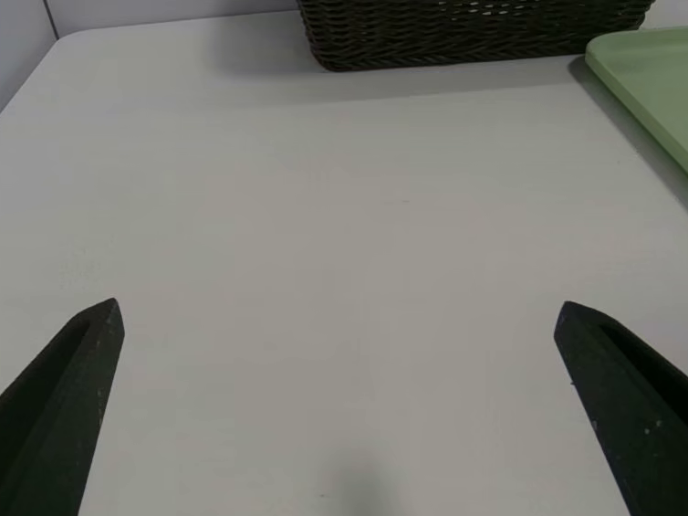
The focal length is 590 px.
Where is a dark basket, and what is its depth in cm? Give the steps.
Location: (368, 33)
Edge pixels: (307, 35), (598, 35)
Apparent size = 598 - 307 = 291 px
Physical size ≈ 21.1 cm
Distance = focal length × physical size / apparent size = 590 × 21.1 / 291 = 42.8 cm
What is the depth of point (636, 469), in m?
0.094
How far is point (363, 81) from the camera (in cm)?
43.1
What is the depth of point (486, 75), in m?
0.419
